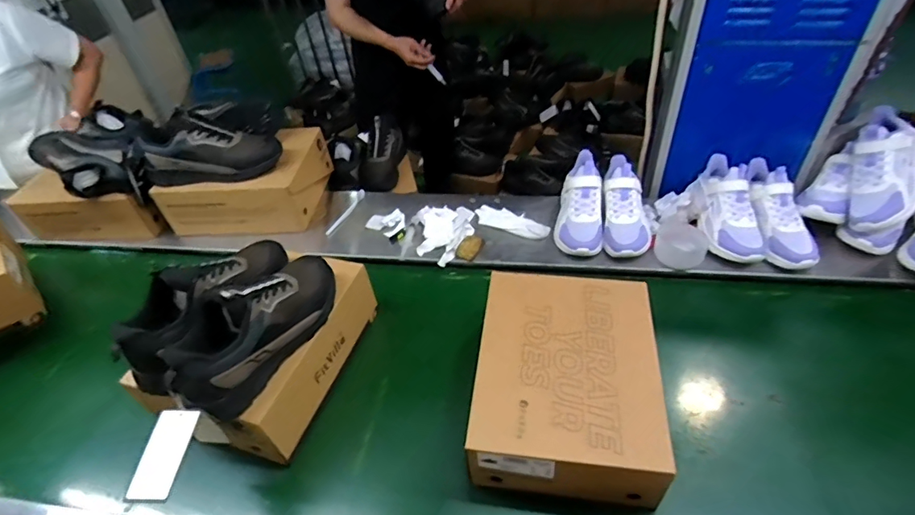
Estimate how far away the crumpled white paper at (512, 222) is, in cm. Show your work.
Opposite edges: (474, 210), (549, 233)
True span across the line of sight ≈ 17.9 cm
Apparent span = √((549 - 474)² + (233 - 210)²) = 78 px
Focal length ≈ 480 px
Depth = focal length × true span / apparent span = 480 × 17.9 / 78 = 110.2 cm
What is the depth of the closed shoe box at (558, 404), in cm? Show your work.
Opposite edges: (567, 275), (568, 498)
True span across the line of sight ≈ 34.1 cm
Apparent span = √((568 - 567)² + (498 - 275)²) = 223 px
Depth = focal length × true span / apparent span = 480 × 34.1 / 223 = 73.4 cm
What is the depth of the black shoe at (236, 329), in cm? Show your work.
Opposite edges: (319, 256), (183, 405)
True span across the line of sight ≈ 30.3 cm
Apparent span = √((319 - 183)² + (405 - 256)²) = 202 px
Depth = focal length × true span / apparent span = 480 × 30.3 / 202 = 72.0 cm
